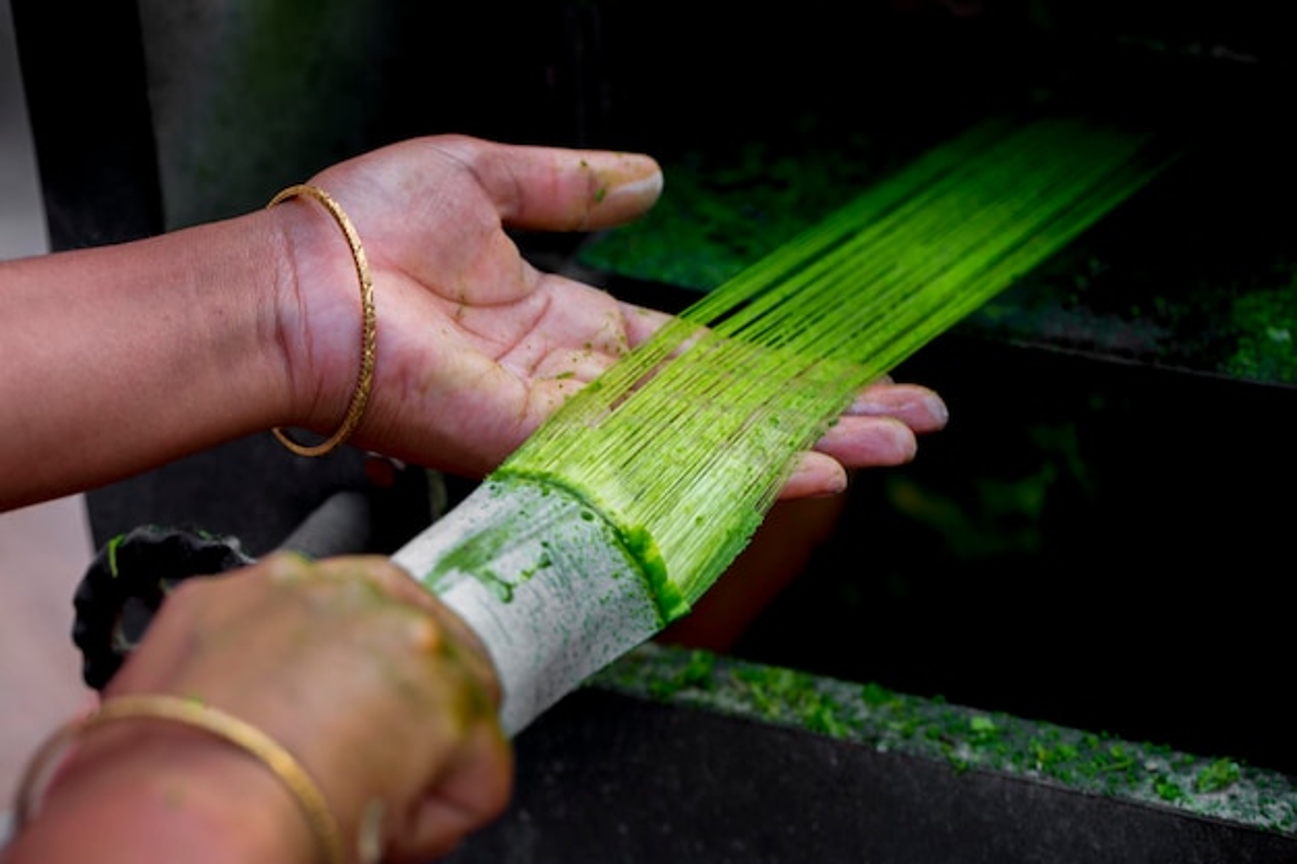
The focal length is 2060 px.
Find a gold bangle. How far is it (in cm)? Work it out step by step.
Position in the image: (365, 330)
Opposite edges: (328, 193), (344, 440)
Apparent size = √((344 − 328)² + (440 − 193)²) = 248 px
Physical size ≈ 6.3 cm
Distance = focal length × physical size / apparent size = 2060 × 6.3 / 248 = 52.3 cm
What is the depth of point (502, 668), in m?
0.404
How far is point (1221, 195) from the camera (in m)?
0.649
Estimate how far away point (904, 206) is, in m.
0.626
